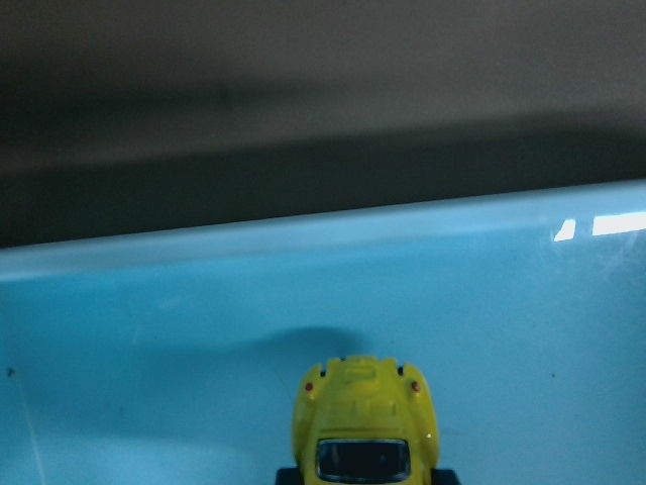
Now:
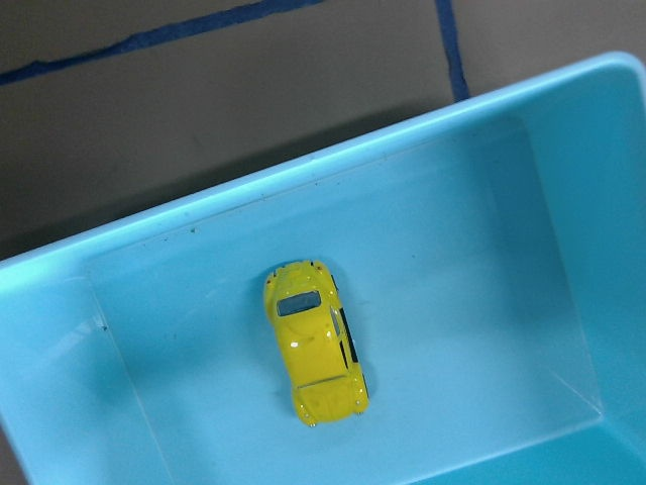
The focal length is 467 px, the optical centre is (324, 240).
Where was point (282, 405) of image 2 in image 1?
out of view
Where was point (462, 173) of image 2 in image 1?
out of view
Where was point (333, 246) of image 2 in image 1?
[428, 337]
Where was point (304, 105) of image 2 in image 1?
[448, 75]
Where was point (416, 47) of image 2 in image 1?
out of view
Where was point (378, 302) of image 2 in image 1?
[476, 449]
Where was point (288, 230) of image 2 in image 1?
[356, 291]
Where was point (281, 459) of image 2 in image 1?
out of view
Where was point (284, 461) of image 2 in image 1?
out of view
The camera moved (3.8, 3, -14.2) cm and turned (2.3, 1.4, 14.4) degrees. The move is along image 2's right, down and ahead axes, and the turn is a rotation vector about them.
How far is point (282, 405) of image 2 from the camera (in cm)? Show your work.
Match in image 1: out of view, so can't triangulate
Estimated depth: about 33.3 cm
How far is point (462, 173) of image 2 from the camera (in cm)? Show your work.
Match in image 1: out of view, so can't triangulate
Estimated depth: about 31.2 cm
